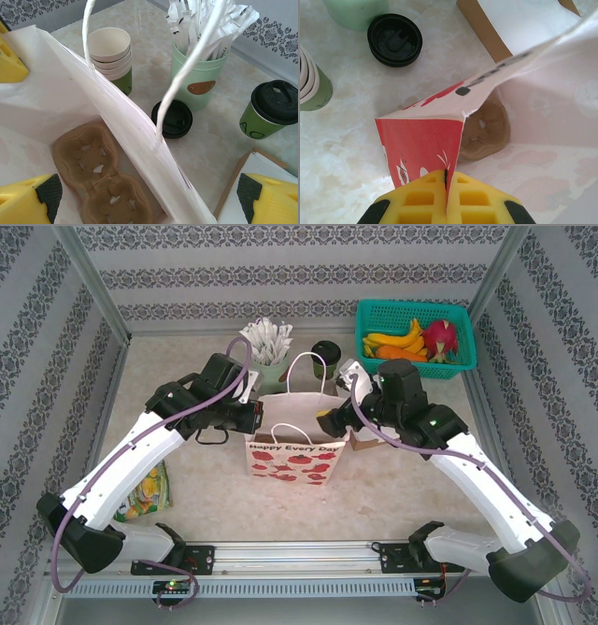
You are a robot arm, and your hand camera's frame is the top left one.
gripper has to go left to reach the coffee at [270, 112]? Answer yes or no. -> No.
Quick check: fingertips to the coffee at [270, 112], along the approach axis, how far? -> Around 207mm.
